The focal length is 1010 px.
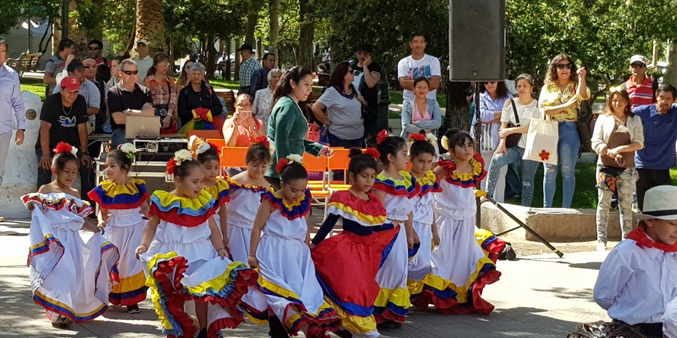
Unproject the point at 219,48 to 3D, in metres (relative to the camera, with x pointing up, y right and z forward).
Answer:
(9.15, -9.03, 76.56)

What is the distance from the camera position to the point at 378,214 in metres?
7.26

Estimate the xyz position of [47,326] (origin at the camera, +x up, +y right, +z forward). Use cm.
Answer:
(-115, -212, 733)

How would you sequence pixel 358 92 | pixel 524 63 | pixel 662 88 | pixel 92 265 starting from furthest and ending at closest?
pixel 524 63, pixel 358 92, pixel 662 88, pixel 92 265

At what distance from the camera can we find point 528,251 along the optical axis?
35.5ft

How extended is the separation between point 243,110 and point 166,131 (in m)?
1.39

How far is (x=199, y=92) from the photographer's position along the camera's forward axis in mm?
12875

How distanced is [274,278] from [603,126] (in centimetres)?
502

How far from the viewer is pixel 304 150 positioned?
8.31 meters

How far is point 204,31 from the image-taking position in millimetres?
49844

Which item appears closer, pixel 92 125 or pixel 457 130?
pixel 457 130

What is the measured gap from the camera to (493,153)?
12258mm

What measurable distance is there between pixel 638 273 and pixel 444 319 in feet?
8.56

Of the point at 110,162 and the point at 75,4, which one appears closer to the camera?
the point at 110,162

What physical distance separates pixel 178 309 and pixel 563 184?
6.50 m

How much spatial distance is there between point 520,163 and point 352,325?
751cm

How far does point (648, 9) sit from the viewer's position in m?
18.3

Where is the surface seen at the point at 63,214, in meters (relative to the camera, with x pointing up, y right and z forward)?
(-0.33, -2.01, 7.37)

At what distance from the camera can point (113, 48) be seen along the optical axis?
54531mm

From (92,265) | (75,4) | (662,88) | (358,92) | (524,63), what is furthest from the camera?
(75,4)

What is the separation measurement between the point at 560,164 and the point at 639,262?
6.85 m

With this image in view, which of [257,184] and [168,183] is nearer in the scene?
[257,184]

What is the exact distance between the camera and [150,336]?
7.13 meters
